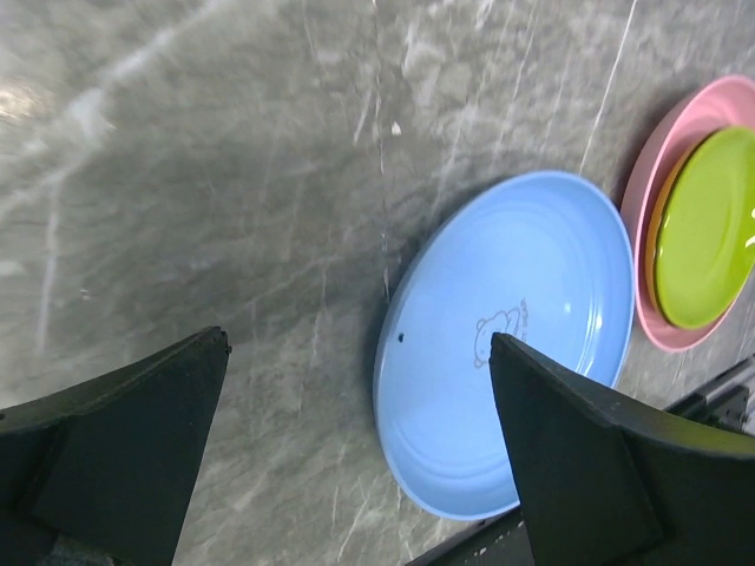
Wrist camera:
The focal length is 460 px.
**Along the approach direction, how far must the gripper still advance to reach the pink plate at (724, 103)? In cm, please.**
22.9

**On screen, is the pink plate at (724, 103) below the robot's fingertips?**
no

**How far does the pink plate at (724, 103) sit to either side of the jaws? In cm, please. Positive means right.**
25.1

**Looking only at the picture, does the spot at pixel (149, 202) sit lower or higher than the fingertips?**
higher

